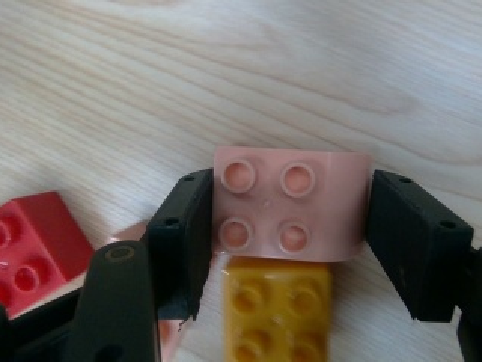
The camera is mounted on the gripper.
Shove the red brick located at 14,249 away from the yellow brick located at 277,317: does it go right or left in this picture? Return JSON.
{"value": "left"}

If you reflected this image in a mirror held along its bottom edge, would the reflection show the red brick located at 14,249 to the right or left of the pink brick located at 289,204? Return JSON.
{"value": "left"}

